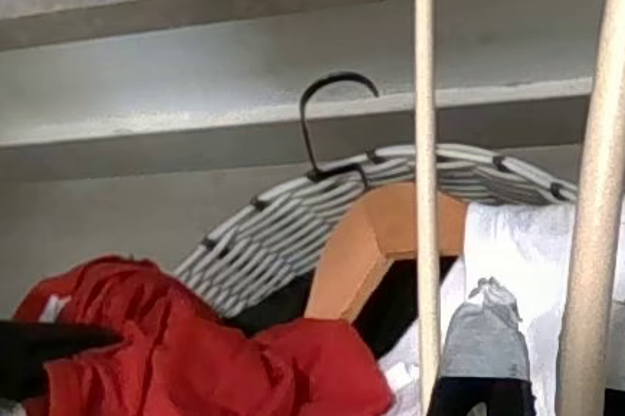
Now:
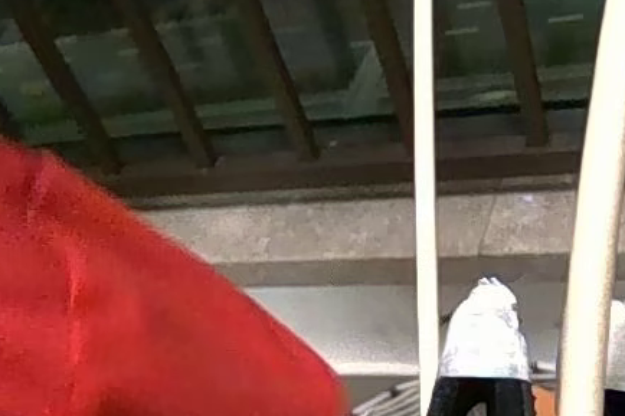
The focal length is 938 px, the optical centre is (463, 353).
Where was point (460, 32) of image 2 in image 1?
out of view
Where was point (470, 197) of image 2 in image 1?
out of view
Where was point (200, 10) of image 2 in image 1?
out of view
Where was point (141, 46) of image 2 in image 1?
out of view
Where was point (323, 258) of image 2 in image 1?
out of view
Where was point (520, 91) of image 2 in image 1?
out of view
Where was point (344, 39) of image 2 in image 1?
out of view
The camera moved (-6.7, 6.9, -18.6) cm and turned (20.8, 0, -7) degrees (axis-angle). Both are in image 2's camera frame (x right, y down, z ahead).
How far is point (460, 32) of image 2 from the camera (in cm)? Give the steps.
Match in image 1: out of view, so can't triangulate
Depth by eye ≈ 87.5 cm
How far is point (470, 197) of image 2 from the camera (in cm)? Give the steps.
Match in image 1: out of view, so can't triangulate
Depth by eye ≈ 98.8 cm
